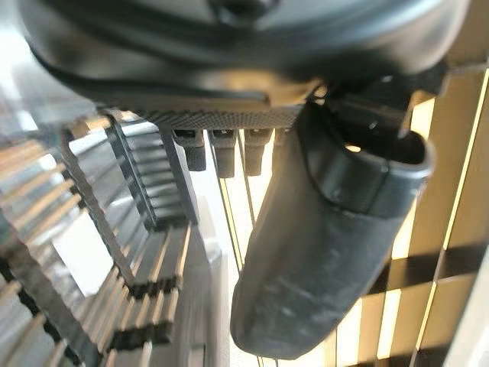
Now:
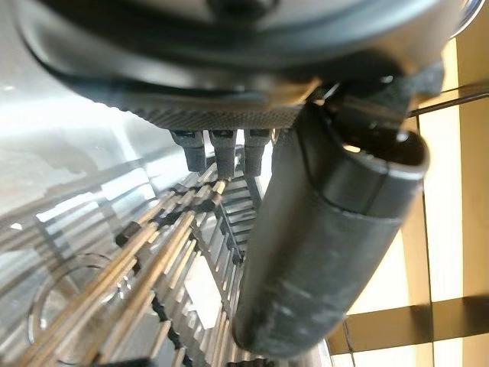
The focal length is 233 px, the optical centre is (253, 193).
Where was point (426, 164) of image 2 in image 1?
on the gripper
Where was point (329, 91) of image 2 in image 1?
on the gripper
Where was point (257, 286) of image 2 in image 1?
on the gripper
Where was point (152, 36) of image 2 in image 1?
on the gripper
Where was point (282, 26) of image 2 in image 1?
on the gripper
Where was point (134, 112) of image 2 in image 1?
on the gripper
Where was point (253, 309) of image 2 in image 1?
on the gripper
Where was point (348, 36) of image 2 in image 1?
on the gripper
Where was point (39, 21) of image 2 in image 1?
on the gripper
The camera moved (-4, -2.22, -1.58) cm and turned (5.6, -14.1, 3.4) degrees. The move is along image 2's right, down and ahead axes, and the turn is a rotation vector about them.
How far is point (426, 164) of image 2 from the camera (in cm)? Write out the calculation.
In image 1: it moves with the camera, so can't triangulate
Estimated depth ≈ 5.0 cm
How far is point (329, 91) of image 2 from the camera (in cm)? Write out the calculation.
In image 1: it moves with the camera, so can't triangulate
Estimated depth ≈ 5.5 cm
